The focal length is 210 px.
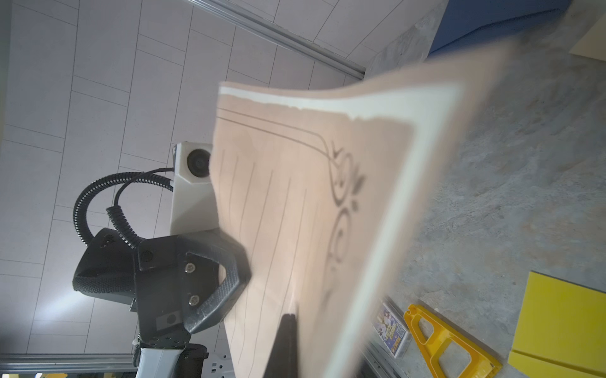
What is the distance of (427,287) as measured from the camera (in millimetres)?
381

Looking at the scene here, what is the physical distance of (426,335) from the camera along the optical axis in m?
0.36

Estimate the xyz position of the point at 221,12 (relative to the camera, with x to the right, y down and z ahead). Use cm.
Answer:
(-21.4, -52.0, 62.7)

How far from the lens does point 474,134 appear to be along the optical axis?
354 mm

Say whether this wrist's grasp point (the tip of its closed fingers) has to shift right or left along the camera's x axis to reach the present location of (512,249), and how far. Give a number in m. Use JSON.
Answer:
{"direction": "right", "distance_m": 0.292}

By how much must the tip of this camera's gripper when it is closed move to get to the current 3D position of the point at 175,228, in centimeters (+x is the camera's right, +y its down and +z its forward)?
(-10.6, -2.7, 9.4)

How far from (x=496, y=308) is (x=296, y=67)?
75.2cm

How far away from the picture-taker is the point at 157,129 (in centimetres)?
64.4

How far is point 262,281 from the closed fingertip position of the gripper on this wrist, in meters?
0.04

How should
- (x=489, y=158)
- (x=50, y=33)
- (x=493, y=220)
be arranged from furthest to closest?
(x=50, y=33)
(x=489, y=158)
(x=493, y=220)

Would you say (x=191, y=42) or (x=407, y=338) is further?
(x=191, y=42)

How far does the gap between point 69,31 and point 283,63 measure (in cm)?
57.8

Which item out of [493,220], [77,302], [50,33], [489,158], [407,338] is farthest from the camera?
[77,302]

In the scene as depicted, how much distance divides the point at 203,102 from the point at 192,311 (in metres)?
0.65

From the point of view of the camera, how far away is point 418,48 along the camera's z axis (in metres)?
0.51

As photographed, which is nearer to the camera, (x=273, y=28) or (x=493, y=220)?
(x=493, y=220)

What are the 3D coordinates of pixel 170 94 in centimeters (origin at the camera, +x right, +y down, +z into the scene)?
(-37.1, -30.1, 64.1)

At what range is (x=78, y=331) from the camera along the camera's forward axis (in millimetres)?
646

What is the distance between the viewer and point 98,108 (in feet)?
1.97

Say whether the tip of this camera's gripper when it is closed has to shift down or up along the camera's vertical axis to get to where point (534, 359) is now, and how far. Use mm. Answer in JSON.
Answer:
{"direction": "down", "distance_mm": 120}

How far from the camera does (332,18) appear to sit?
0.58m

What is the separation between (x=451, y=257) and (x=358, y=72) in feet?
2.14

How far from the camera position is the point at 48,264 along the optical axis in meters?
0.61

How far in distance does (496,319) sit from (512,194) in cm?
16.1

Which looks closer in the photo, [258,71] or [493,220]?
[493,220]

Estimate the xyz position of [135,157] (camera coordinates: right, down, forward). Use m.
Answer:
(-0.475, -0.120, 0.637)

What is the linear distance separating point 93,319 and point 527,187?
105.9 cm
